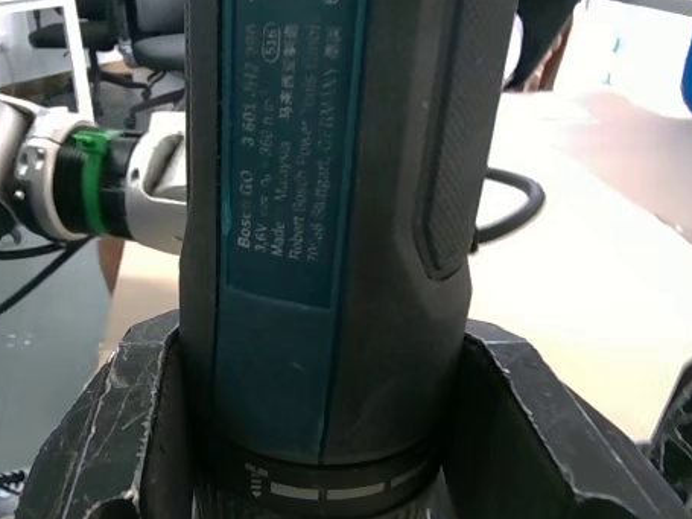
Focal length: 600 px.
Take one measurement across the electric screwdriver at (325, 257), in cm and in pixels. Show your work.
Physical size ≈ 3.3 cm
Endpoints: (183, 255), (466, 259)
Size in pixels = sqrt((466 - 183)^2 + (259 - 255)^2) = 283 px
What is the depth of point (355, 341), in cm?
6.6
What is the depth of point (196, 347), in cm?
7.4
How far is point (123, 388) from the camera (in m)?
0.07
